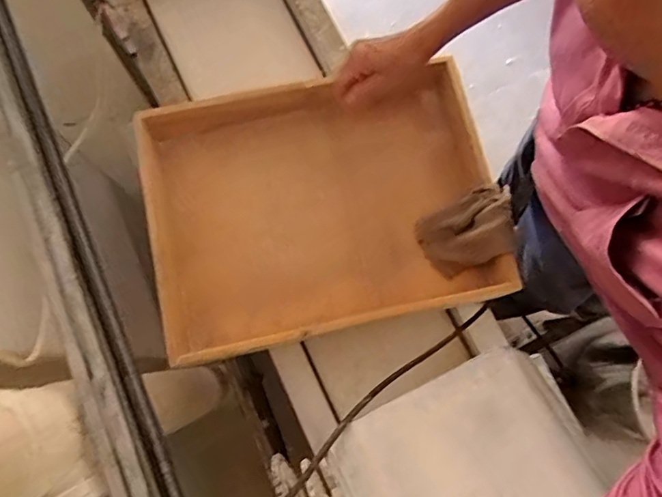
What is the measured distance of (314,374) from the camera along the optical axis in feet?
2.68

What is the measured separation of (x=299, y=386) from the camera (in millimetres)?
807

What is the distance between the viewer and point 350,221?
87.1 centimetres

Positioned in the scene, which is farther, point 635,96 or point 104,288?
point 104,288

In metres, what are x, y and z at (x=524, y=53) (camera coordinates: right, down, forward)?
(0.626, -0.631, 1.652)

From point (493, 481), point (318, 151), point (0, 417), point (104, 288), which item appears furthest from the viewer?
point (318, 151)

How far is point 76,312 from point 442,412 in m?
0.44

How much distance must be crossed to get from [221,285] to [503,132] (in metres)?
1.22

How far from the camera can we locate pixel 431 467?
0.59 metres

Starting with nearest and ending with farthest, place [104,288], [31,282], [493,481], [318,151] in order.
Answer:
[493,481] → [104,288] → [31,282] → [318,151]

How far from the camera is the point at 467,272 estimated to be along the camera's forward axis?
2.729ft

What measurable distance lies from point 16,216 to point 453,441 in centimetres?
64.3

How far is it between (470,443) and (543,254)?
31.2cm

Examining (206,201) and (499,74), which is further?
(499,74)

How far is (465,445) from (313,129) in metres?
0.54

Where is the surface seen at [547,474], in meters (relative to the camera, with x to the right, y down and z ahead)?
(0.239, 0.249, 0.564)

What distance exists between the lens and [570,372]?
3.289 ft

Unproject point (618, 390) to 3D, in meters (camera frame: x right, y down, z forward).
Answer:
(0.545, 0.270, 0.967)

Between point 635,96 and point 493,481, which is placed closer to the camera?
point 635,96

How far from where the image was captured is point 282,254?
33.48 inches

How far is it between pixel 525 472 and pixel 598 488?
0.07 metres

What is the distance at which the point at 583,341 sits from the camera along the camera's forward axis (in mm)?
1021

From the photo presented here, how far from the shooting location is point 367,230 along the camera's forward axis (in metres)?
0.87
